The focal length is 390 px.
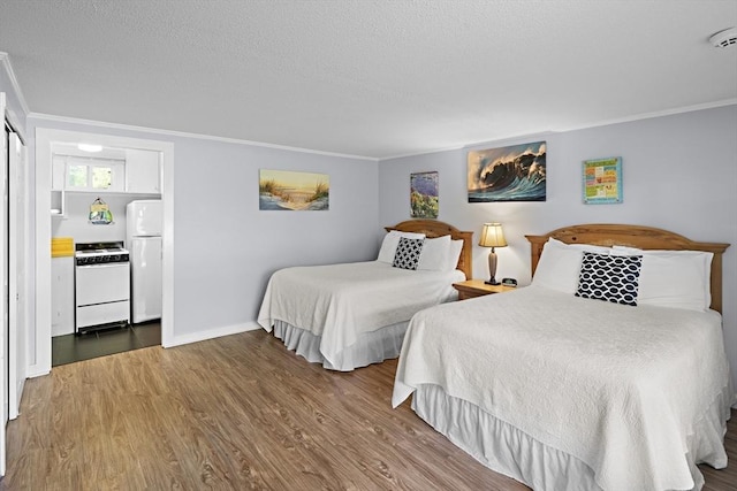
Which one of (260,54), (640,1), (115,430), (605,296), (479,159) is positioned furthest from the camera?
(479,159)

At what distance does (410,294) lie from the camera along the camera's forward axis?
3994 millimetres

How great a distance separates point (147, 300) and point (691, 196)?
581cm

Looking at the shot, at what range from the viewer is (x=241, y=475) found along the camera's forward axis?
211 cm

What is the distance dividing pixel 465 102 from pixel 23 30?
2633mm

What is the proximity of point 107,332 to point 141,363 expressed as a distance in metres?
1.43

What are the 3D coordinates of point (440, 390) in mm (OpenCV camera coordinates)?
(466, 940, 2559)

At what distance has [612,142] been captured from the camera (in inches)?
140

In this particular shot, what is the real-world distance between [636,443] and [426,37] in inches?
79.9

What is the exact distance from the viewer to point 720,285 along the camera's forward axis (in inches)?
117

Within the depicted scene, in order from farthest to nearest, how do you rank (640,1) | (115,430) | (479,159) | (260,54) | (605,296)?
(479,159), (605,296), (115,430), (260,54), (640,1)

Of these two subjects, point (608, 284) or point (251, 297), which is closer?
point (608, 284)

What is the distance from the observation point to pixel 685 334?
221 centimetres

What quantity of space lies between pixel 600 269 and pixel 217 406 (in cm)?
312

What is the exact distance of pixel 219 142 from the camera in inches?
173

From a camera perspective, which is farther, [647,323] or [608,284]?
[608,284]

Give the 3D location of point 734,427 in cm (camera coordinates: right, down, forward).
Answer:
(242, 120, 261)

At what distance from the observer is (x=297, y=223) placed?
5102 mm

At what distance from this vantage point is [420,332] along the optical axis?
2.61 meters

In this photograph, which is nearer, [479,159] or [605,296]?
[605,296]

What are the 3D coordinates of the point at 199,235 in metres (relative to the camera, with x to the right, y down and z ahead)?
(-1.83, -0.11, 4.29)

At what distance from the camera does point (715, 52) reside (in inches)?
81.7

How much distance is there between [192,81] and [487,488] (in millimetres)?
2915
